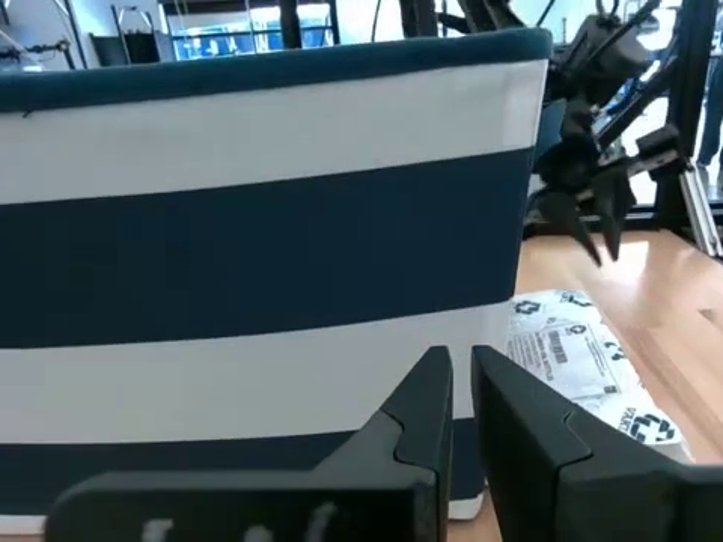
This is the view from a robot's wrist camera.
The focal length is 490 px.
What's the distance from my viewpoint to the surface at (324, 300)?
201 millimetres from the camera.
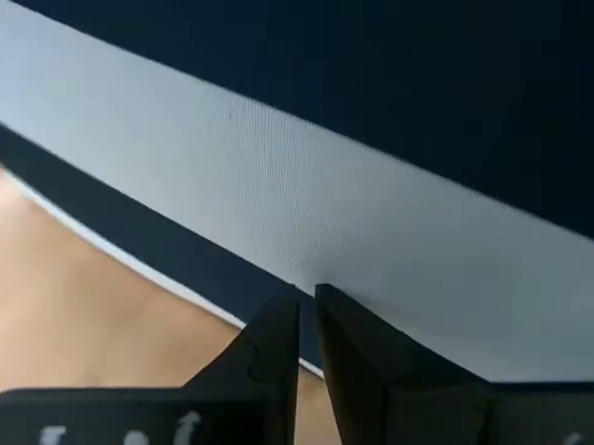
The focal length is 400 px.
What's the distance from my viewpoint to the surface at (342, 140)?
68 millimetres from the camera.
